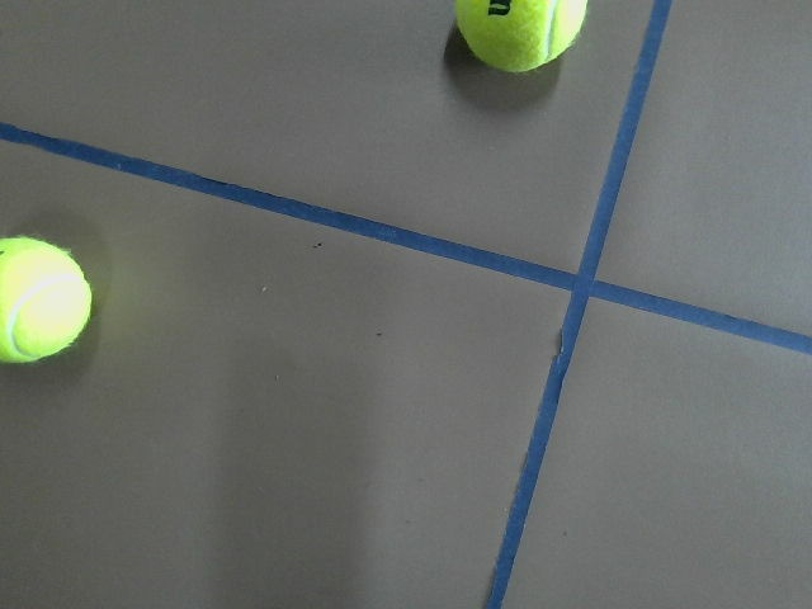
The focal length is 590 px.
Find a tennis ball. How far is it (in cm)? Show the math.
Location: (43, 286)
Edge pixels: (45, 242), (45, 355)
Size in the image = 355 - 242 = 113 px
Actual size ≈ 6.1 cm
Distance from the camera = focal length · actual size / size in the image = 590 · 6.1 / 113 = 31.8 cm
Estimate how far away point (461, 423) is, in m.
0.351
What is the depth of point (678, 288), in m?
0.345
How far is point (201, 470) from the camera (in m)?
0.357
